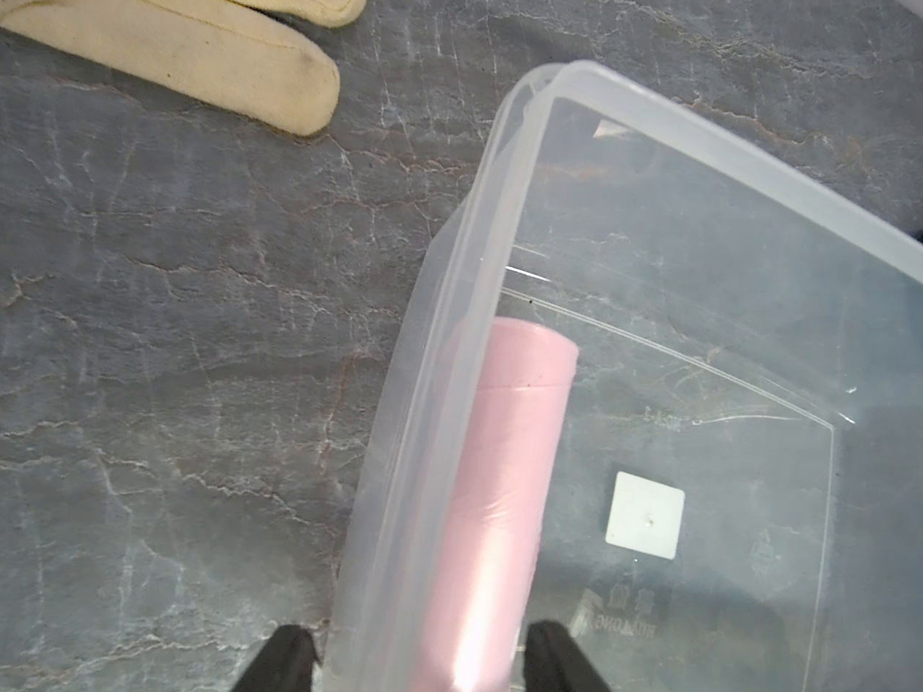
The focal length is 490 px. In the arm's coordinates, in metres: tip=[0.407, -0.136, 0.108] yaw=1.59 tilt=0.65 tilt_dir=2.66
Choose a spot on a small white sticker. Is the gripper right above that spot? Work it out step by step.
Small white sticker: at (645, 513)
Where the gripper would land: (322, 541)
Offset right in the picture ≈ 0.148 m
Offset up in the picture ≈ 0.001 m
Picture right, in the arm's axes = (cos(yaw), sin(yaw)) = (cos(1.59), sin(1.59)) = (-0.019, 1.000)
Picture up, in the arm's axes = (-sin(yaw), cos(yaw)) = (-1.000, -0.019)
Move = offset right × picture right + offset up × picture up = 0.148 × (-0.019, 1.000) + 0.001 × (-1.000, -0.019) = (-0.004, 0.148) m
Goal = tip + move = (0.407, -0.136) + (-0.004, 0.148) = (0.403, 0.012) m
Distance to move = √((-0.004)² + 0.148²) = 0.148 m
Lined up (within 0.02 m)? 0.148 ≥ 0.02, so no
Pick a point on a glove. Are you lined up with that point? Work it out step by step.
Glove: at (135, 6)
Where the gripper would land: (322, 541)
Offset right in the picture ≈ -0.066 m
Offset up in the picture ≈ 0.170 m
Picture right, in the arm's axes = (cos(yaw), sin(yaw)) = (cos(1.59), sin(1.59)) = (-0.019, 1.000)
Picture up, in the arm's axes = (-sin(yaw), cos(yaw)) = (-1.000, -0.019)
Move = offset right × picture right + offset up × picture up = -0.066 × (-0.019, 1.000) + 0.170 × (-1.000, -0.019) = (-0.169, -0.069) m
Goal = tip + move = (0.407, -0.136) + (-0.169, -0.069) = (0.238, -0.205) m
Distance to move = √((-0.169)² + (-0.069)²) = 0.183 m
Lined up (within 0.02 m)? 0.183 ≥ 0.02, so no
